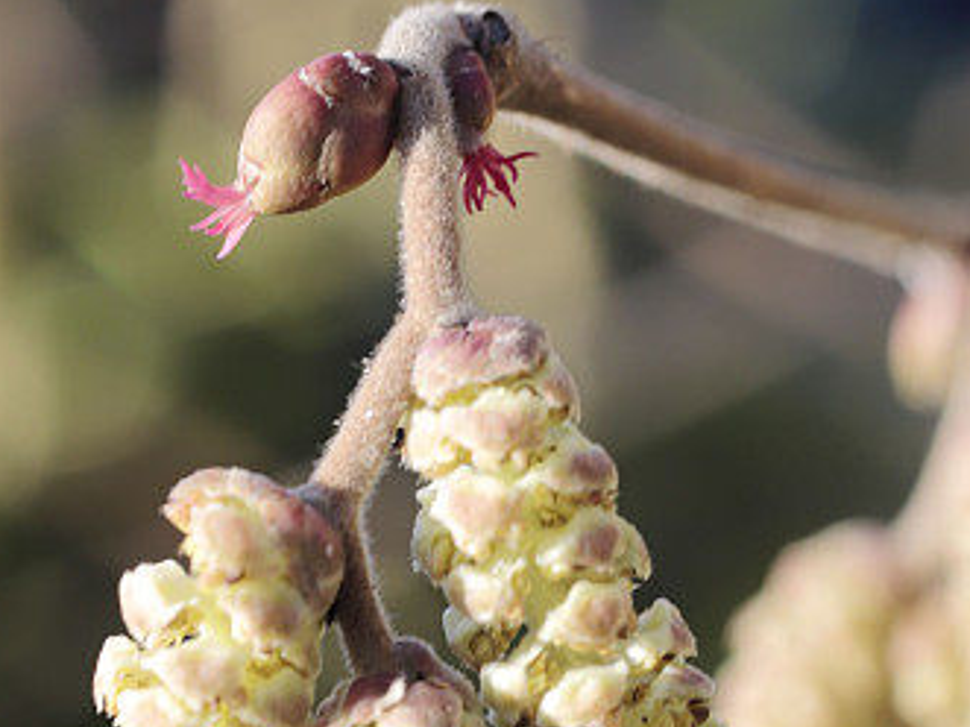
the thin stem at pixel (411,320) grip opening: 0.2 centimetres
estimated depth of the thin stem at pixel (411,320): 10.3 centimetres
est. length of the thin stem at pixel (411,320): 2.0 centimetres
